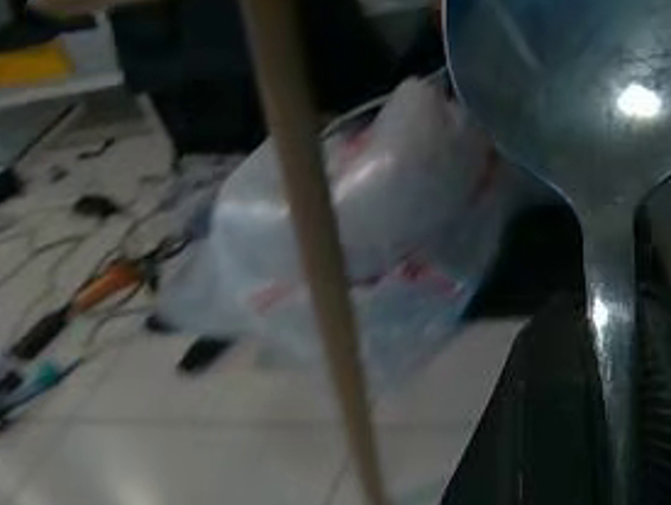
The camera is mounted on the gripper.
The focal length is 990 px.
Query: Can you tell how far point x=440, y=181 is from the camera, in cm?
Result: About 123.7 cm.
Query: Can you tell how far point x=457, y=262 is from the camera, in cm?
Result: About 125.4 cm.
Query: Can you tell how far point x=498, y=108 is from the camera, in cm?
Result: About 11.8 cm.
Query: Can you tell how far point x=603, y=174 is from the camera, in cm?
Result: About 11.3 cm.
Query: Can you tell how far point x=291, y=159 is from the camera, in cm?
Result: About 88.5 cm.
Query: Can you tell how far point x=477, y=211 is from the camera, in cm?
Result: About 127.3 cm.
